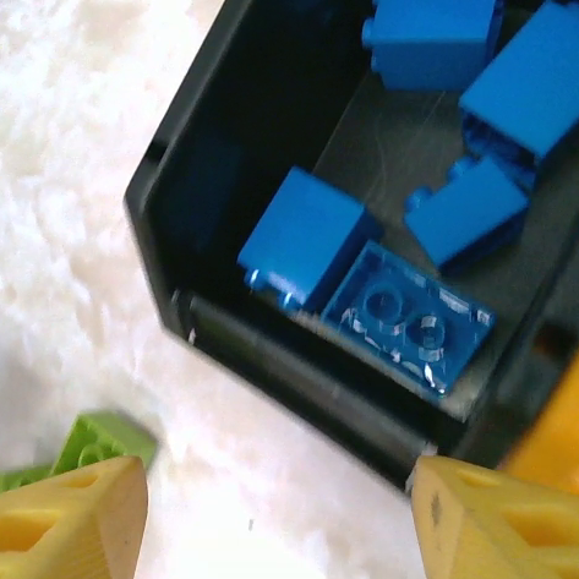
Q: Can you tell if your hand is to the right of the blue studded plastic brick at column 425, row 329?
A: no
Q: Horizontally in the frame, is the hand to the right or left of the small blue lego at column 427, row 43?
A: left
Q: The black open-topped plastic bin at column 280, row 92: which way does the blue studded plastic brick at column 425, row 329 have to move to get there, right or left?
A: left
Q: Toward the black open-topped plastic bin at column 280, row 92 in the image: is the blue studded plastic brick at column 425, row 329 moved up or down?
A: up
